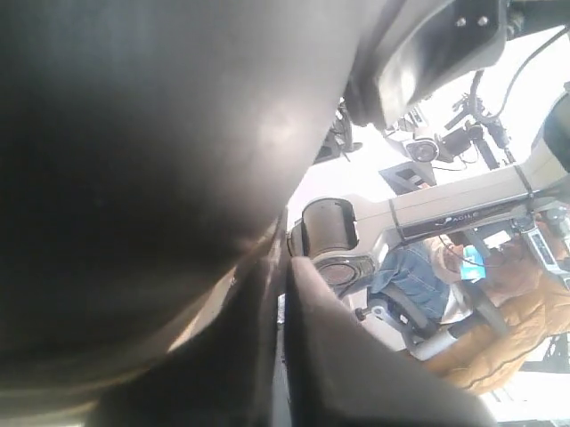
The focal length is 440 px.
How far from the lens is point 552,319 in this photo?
4.723ft

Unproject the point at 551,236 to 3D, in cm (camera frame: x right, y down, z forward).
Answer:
(72.7, 11.6, 119.9)

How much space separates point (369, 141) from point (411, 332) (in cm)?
79.5

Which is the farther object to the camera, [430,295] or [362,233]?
[430,295]

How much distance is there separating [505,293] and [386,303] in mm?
420

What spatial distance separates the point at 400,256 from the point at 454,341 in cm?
42.9

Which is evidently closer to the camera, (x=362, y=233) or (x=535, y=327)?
(x=362, y=233)

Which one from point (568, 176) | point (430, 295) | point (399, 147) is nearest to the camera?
point (568, 176)

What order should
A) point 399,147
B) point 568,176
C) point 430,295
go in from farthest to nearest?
point 430,295
point 399,147
point 568,176

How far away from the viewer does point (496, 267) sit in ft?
4.38

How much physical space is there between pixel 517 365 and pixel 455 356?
7.87 inches

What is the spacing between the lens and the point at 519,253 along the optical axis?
1.33 meters

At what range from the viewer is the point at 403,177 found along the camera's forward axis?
1.31m

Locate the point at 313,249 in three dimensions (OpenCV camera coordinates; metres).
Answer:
(0.033, 0.062, 0.481)

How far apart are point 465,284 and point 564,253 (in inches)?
11.84

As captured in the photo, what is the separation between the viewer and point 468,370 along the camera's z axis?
1472mm

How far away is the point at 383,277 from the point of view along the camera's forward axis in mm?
1389

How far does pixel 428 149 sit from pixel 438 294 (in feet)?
2.19

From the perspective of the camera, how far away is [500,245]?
1.30 metres

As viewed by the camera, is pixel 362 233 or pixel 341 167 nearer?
pixel 362 233

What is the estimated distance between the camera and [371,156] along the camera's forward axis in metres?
1.32

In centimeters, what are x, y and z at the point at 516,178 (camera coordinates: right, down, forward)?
(23.5, -1.5, 44.6)

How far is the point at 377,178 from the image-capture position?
4.263ft
